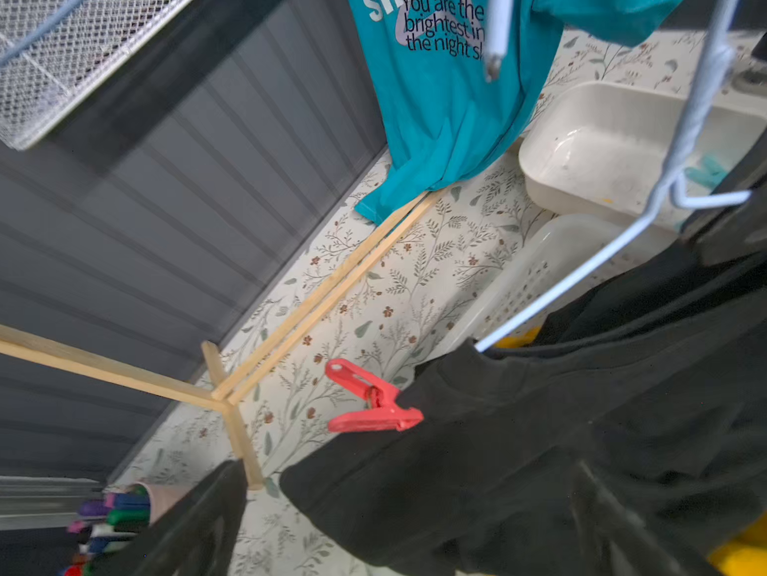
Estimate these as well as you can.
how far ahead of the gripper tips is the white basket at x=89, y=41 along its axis 278 millimetres
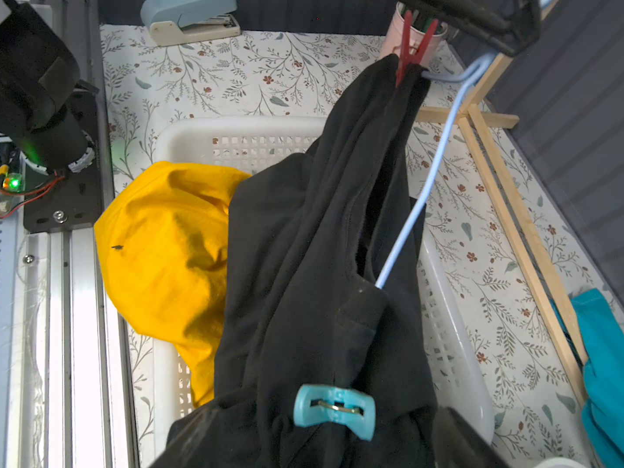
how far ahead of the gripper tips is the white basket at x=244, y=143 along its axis 288 millimetres
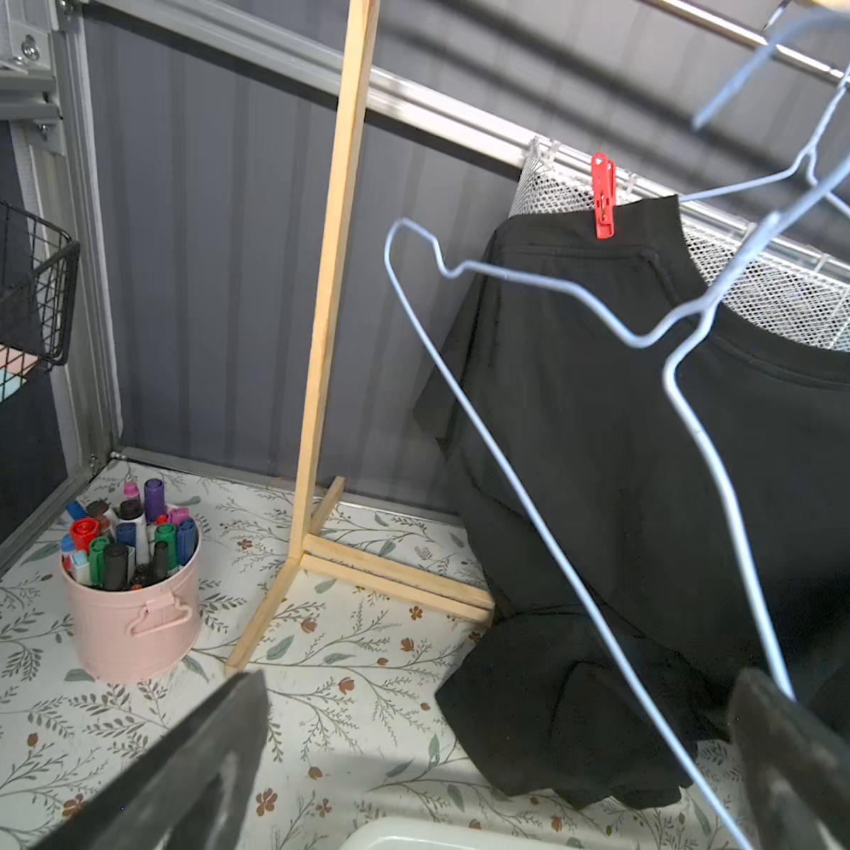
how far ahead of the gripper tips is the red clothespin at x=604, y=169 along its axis 328 millimetres
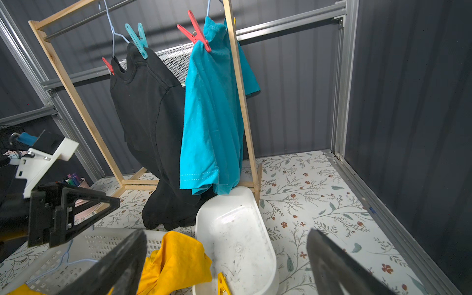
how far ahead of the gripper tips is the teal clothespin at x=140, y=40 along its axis 300 millimetres
